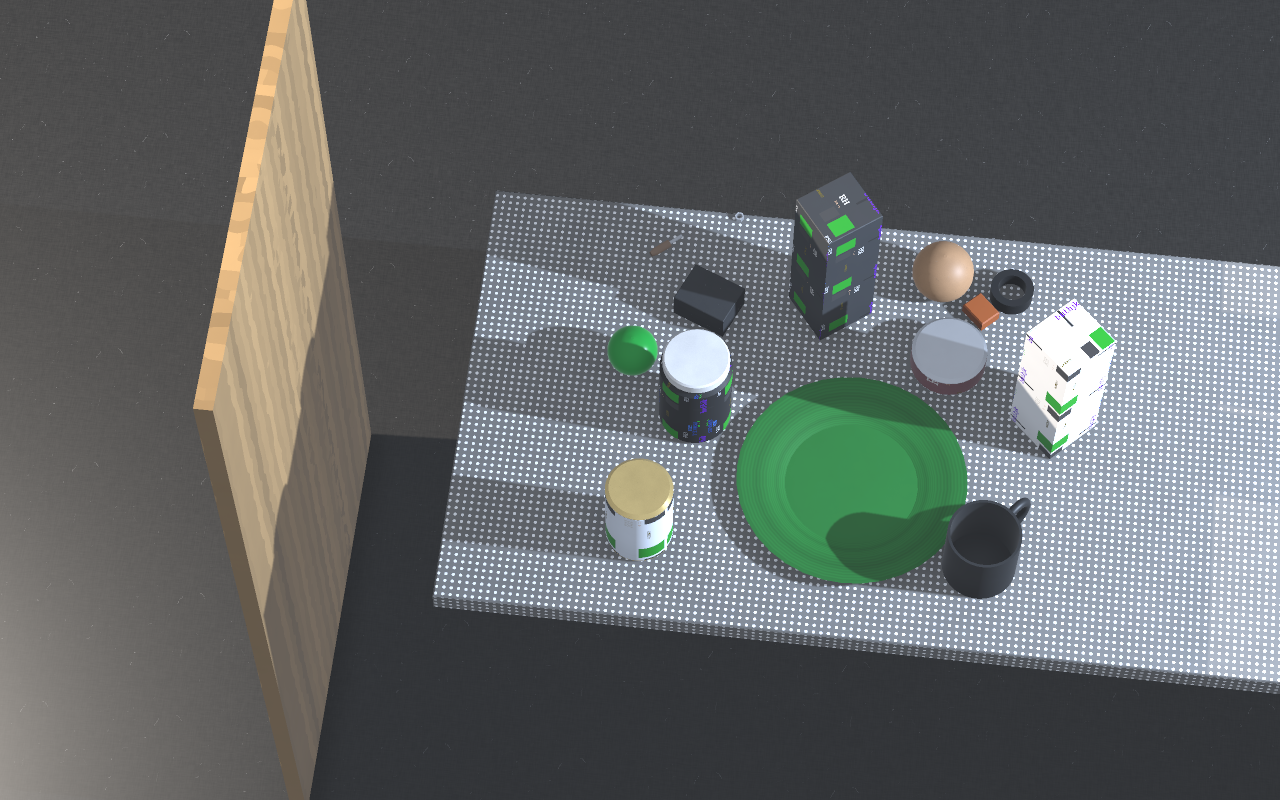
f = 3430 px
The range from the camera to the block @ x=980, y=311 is 13 ft.
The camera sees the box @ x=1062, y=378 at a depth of 12 ft.
